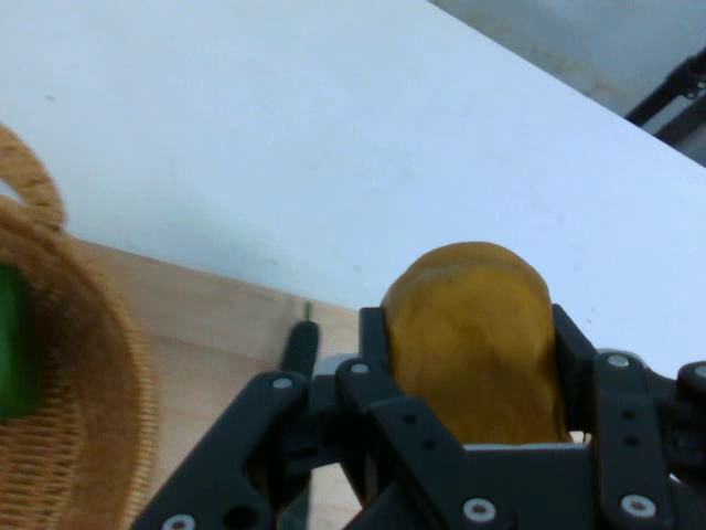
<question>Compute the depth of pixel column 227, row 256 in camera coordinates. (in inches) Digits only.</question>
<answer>17.1</answer>
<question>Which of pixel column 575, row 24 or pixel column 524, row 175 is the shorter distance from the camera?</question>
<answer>pixel column 524, row 175</answer>
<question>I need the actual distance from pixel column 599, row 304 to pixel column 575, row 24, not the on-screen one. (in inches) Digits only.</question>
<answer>24.5</answer>
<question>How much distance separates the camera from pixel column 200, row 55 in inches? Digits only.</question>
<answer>18.4</answer>
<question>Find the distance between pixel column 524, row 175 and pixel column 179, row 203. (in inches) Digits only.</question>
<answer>9.9</answer>
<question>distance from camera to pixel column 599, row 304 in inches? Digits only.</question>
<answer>19.2</answer>
